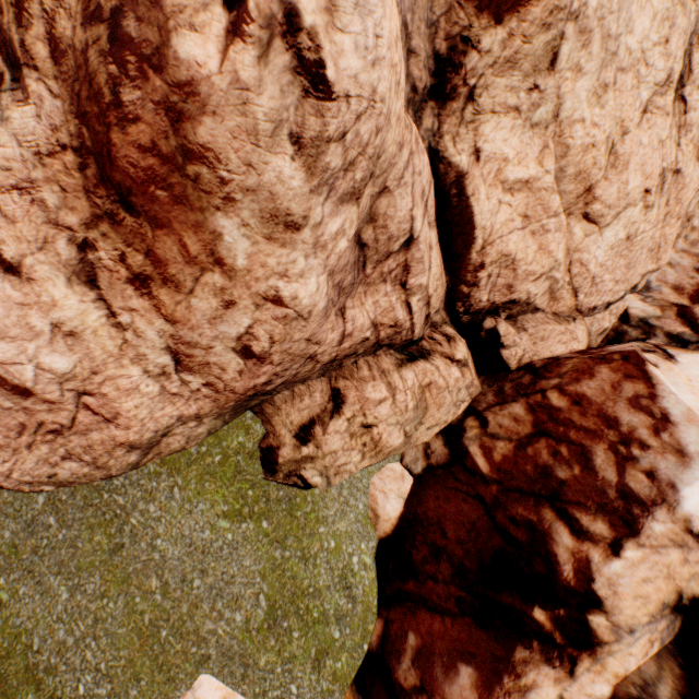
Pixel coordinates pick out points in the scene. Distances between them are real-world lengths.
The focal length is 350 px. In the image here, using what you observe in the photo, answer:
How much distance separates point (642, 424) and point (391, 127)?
4008 millimetres

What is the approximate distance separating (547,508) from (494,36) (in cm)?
482

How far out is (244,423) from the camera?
4383mm

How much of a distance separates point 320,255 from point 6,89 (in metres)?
2.66

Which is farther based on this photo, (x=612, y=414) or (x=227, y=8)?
(x=612, y=414)

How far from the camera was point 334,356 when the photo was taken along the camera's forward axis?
13.8ft

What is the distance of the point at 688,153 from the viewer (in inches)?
195

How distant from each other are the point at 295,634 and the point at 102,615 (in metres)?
2.20

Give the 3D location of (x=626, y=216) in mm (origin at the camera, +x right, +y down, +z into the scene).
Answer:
(3930, -1884, 4961)

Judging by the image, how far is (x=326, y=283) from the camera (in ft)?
10.9

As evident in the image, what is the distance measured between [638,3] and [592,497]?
5469 mm

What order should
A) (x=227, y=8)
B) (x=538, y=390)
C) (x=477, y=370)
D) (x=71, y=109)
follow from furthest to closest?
(x=477, y=370) → (x=538, y=390) → (x=71, y=109) → (x=227, y=8)

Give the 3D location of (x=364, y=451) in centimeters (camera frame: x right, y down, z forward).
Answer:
(19, 130, 443)

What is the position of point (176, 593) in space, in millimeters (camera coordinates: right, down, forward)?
(-1991, 2807, 4020)

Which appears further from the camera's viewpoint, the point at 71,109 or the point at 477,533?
the point at 477,533

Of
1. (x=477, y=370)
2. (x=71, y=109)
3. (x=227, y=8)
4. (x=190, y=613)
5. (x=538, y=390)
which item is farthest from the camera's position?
(x=477, y=370)

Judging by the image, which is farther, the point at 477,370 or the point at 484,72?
the point at 477,370

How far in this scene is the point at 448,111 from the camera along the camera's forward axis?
376 cm

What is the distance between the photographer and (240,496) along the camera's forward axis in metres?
4.25

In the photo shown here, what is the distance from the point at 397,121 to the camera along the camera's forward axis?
287 cm

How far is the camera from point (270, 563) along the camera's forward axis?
4.16 meters

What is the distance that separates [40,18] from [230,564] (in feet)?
17.1

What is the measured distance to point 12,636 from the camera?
4.00 metres
